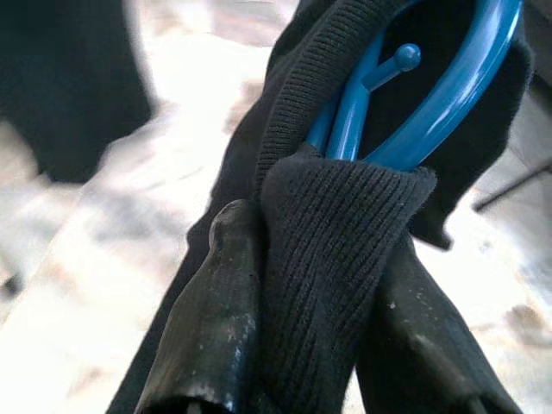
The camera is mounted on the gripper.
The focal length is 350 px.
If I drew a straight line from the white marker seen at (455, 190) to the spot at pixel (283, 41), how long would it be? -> There isn't a white marker in this view.
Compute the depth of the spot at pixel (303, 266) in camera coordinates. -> Approx. 2.4 inches.
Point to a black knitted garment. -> (337, 251)
